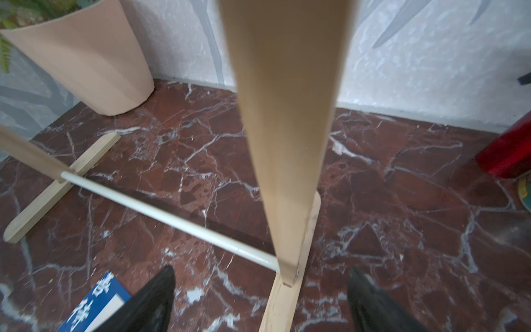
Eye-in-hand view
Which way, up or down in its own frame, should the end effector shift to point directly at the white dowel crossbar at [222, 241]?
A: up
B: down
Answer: B: down
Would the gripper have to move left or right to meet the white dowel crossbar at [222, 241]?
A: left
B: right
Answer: A: left
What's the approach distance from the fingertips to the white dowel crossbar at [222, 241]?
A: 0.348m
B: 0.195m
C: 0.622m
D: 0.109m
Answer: D: 0.109m
